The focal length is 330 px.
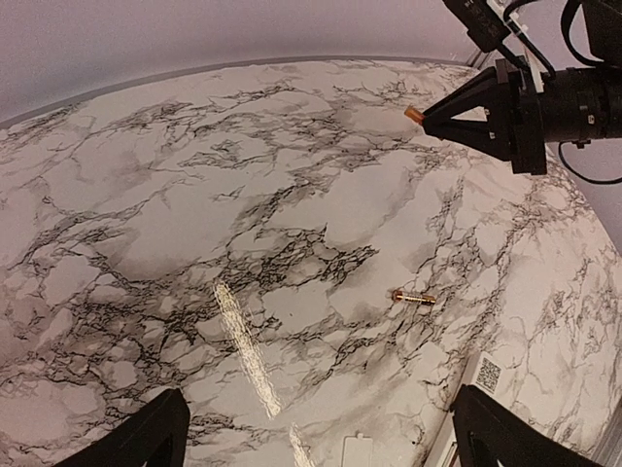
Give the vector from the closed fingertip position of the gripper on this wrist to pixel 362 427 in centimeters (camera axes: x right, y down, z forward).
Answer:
(3.6, 9.9, 14.3)

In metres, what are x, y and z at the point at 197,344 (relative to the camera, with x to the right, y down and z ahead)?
(-0.093, 0.082, 0.237)

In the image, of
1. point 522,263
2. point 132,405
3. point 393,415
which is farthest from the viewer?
point 522,263

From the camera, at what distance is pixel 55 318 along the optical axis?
209 millimetres

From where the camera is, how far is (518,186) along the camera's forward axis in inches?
17.98

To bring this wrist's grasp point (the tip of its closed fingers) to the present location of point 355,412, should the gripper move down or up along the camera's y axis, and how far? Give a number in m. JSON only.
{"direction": "down", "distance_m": 0.087}

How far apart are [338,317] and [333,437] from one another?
102mm

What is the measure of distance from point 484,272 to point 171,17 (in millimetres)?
503

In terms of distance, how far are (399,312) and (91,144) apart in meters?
0.371

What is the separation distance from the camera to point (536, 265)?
1.258 feet

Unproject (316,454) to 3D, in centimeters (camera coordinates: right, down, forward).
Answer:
(0.0, 16.6, 21.8)

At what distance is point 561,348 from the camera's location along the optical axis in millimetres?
327

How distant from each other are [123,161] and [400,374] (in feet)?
1.124

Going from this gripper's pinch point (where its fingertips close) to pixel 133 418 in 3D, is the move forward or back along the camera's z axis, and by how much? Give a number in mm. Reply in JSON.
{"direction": "back", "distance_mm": 23}

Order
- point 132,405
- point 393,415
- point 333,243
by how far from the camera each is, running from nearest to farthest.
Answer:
point 132,405, point 393,415, point 333,243

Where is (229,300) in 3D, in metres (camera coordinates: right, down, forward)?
(-0.072, 0.049, 0.262)

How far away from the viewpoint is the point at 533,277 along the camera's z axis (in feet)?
1.211

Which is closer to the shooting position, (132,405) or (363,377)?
(132,405)

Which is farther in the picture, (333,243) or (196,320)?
(333,243)

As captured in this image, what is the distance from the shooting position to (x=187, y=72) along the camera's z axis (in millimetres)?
384

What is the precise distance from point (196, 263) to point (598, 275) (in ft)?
2.011

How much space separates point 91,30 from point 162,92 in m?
0.133

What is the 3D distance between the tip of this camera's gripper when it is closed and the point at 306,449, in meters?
0.166

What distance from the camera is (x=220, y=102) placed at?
370 millimetres

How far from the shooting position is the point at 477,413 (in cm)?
7.6

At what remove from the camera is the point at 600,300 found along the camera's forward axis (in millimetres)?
396

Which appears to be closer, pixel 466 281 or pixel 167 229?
pixel 167 229
